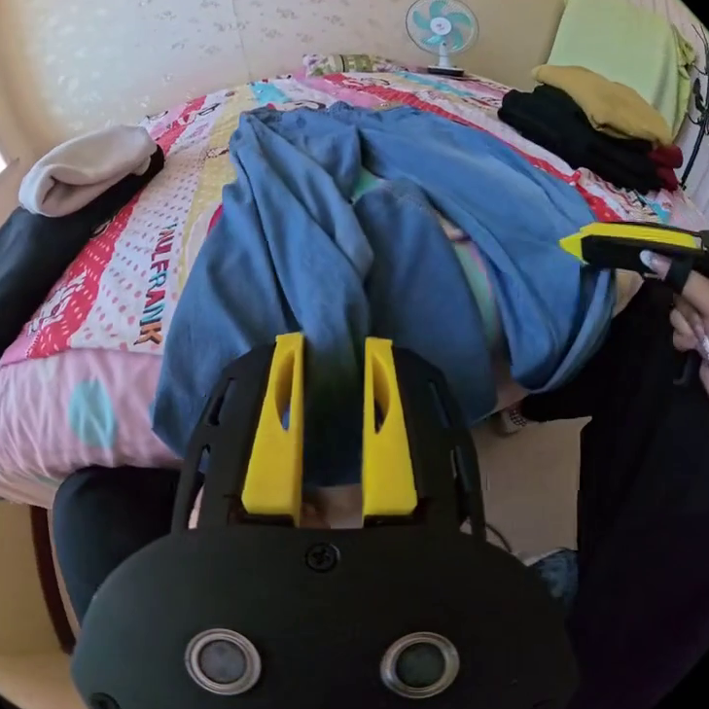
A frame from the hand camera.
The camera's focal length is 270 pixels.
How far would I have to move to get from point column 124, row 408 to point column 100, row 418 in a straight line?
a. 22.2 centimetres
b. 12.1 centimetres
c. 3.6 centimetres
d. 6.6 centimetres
c.
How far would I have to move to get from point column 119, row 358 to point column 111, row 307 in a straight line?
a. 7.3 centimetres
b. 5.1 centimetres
a.
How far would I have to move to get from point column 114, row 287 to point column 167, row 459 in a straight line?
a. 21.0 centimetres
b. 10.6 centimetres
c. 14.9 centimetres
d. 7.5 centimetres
a.
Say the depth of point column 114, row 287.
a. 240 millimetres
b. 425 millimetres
a.
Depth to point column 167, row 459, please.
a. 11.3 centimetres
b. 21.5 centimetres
b.
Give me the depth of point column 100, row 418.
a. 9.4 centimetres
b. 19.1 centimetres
b.
